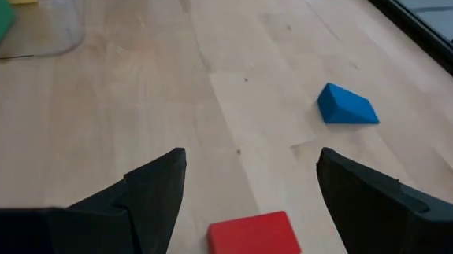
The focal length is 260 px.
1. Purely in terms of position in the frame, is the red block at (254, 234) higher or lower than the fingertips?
lower
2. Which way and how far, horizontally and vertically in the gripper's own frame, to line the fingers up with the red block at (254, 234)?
4 mm to the right / 73 mm down
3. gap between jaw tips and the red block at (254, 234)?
78 mm
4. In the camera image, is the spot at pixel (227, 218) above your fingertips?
no
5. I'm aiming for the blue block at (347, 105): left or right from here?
right
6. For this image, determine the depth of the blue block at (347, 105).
233 mm
